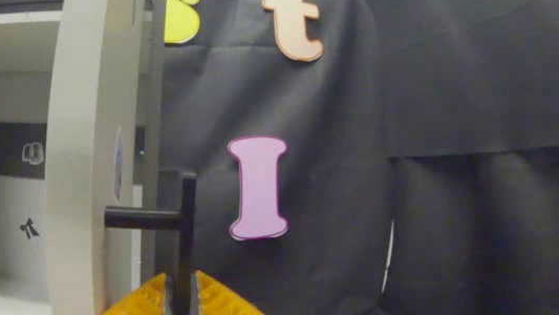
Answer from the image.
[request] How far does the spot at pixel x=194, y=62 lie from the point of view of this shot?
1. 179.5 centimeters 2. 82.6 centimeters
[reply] 2
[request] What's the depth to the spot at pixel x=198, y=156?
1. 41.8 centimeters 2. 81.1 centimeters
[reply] 2
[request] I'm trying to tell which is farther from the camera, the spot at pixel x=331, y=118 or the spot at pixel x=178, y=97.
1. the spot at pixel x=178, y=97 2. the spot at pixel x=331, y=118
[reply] 2
